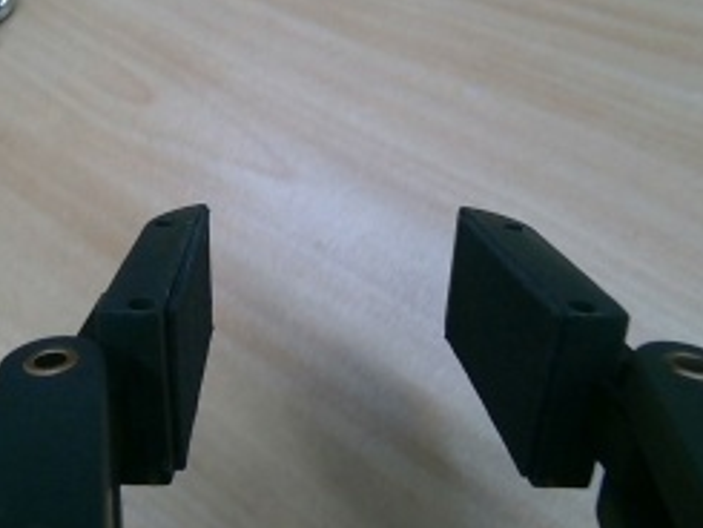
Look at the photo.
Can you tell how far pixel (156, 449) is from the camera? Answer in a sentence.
Measured from the camera, pixel (156, 449) is 7.0 centimeters away.
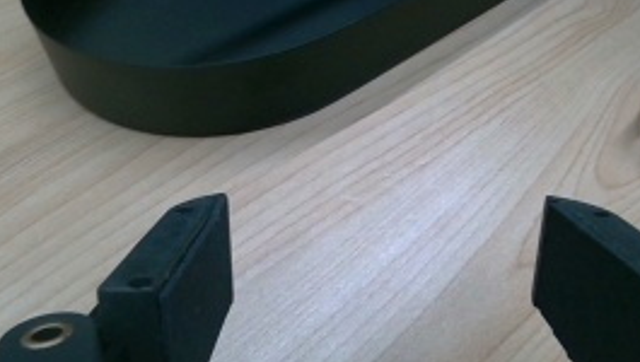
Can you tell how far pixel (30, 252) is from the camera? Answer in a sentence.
Measured from the camera, pixel (30, 252) is 16.3 centimeters away.
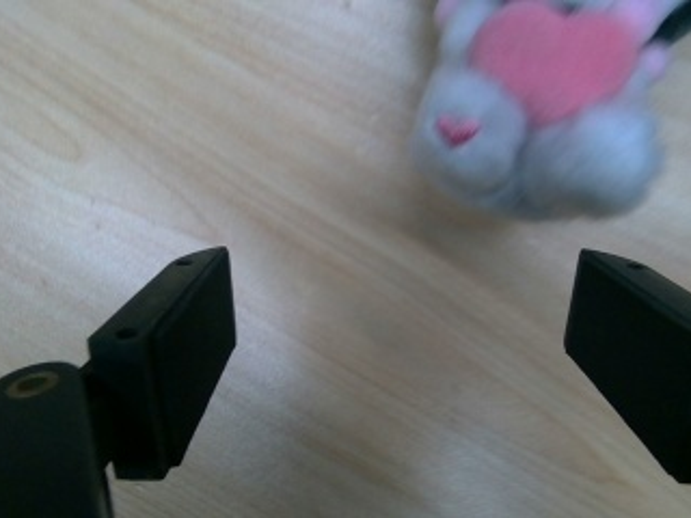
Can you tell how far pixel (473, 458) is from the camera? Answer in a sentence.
Measured from the camera, pixel (473, 458) is 14.3 centimeters away.
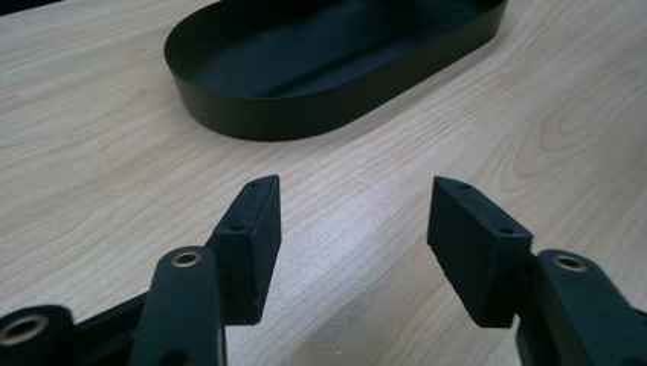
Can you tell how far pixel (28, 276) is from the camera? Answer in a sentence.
Measured from the camera, pixel (28, 276) is 14.7 centimeters away.
